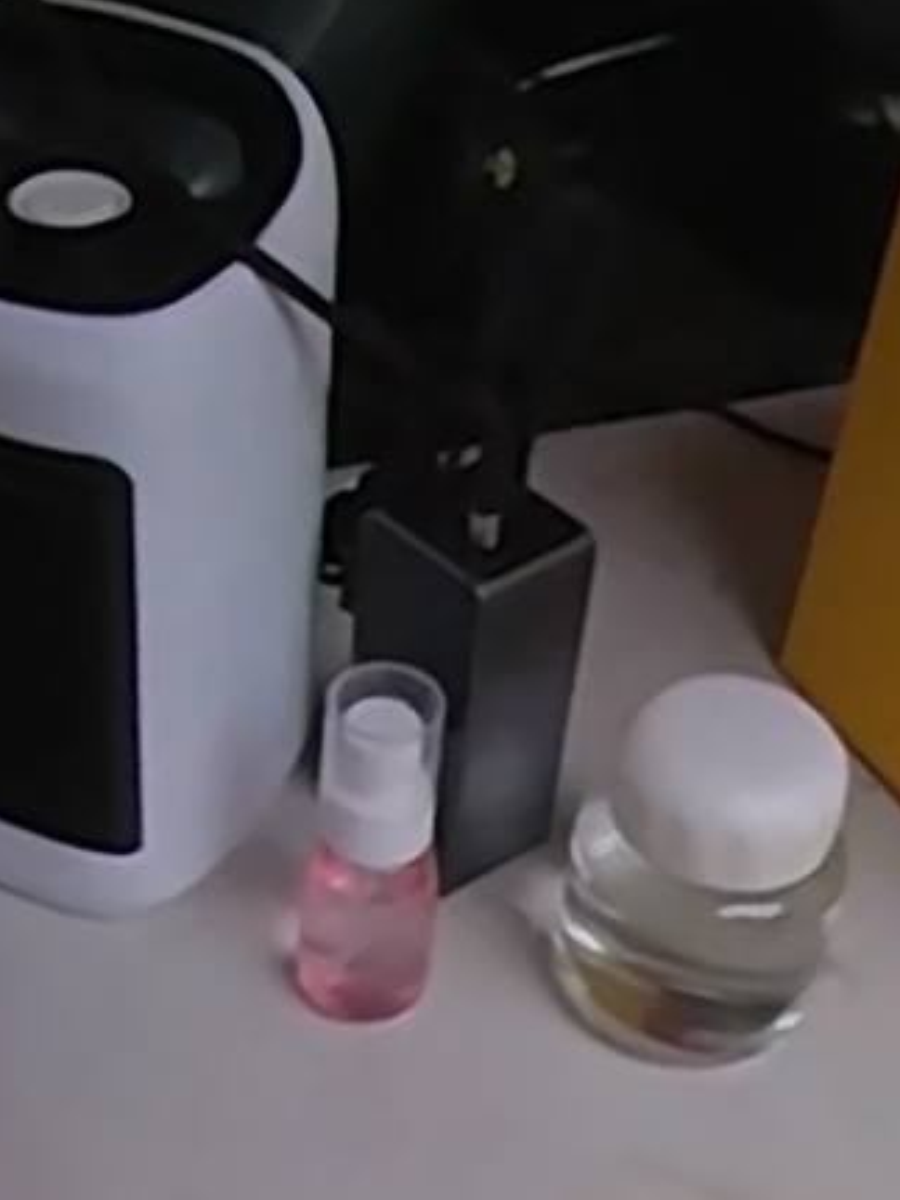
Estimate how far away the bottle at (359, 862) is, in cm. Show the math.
Endpoints: (389, 661), (352, 1022)
Real size ≈ 10.4 cm
Size in pixels = √((389 − 352)² + (1022 − 661)²) = 363 px
Focal length ≈ 1890 px
Distance = focal length × real size ÷ size in pixels = 1890 × 10.4 ÷ 363 = 54.1 cm
